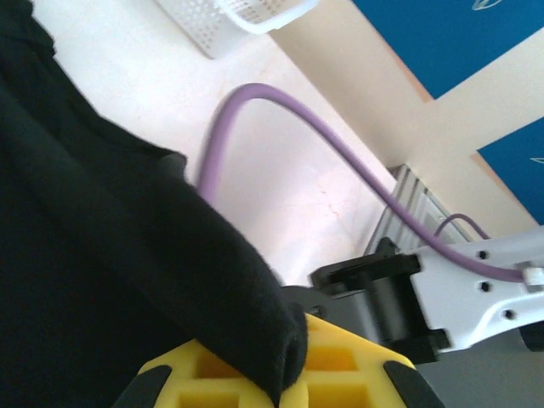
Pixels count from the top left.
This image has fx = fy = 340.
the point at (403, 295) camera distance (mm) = 209
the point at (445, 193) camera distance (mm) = 696
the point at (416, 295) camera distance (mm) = 206
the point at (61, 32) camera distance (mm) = 381
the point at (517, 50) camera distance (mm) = 496
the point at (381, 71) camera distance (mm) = 605
